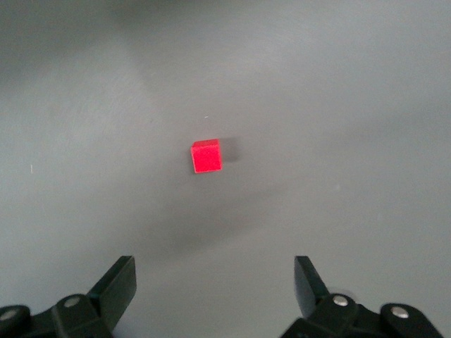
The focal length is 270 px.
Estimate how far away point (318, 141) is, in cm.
38.4
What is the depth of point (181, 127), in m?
0.38
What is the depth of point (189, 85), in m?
0.36
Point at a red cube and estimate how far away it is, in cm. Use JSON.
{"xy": [206, 151], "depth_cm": 35.2}
